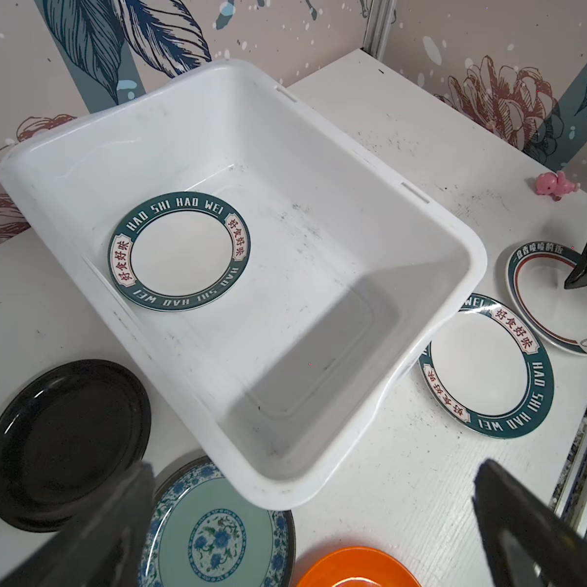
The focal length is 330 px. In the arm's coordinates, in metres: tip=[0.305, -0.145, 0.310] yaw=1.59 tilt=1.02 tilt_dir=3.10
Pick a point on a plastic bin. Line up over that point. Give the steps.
Plastic bin: pixel (274, 368)
Where the gripper would land: (290, 493)
Offset right in the picture ≈ -0.018 m
Offset up in the picture ≈ 0.127 m
Picture right, in the arm's axes = (cos(yaw), sin(yaw)) = (cos(1.59), sin(1.59)) = (-0.019, 1.000)
Picture up, in the arm's axes = (-sin(yaw), cos(yaw)) = (-1.000, -0.019)
Move = offset right × picture right + offset up × picture up = -0.018 × (-0.019, 1.000) + 0.127 × (-1.000, -0.019) = (-0.127, -0.020) m
Target = tip + move = (0.305, -0.145) + (-0.127, -0.020) = (0.178, -0.165) m
Distance to move = √((-0.127)² + (-0.020)²) = 0.129 m
Lined up before moving (within 0.02 m)? 0.129 ≥ 0.02, so no
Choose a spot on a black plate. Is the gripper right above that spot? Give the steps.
Black plate: pixel (69, 435)
Where the gripper would land: (290, 493)
Offset right in the picture ≈ -0.226 m
Offset up in the picture ≈ 0.054 m
Picture right, in the arm's axes = (cos(yaw), sin(yaw)) = (cos(1.59), sin(1.59)) = (-0.019, 1.000)
Picture up, in the arm's axes = (-sin(yaw), cos(yaw)) = (-1.000, -0.019)
Move = offset right × picture right + offset up × picture up = -0.226 × (-0.019, 1.000) + 0.054 × (-1.000, -0.019) = (-0.050, -0.227) m
Target = tip + move = (0.305, -0.145) + (-0.050, -0.227) = (0.255, -0.372) m
Distance to move = √((-0.050)² + (-0.227)²) = 0.232 m
Lined up (within 0.02 m)? 0.232 ≥ 0.02, so no
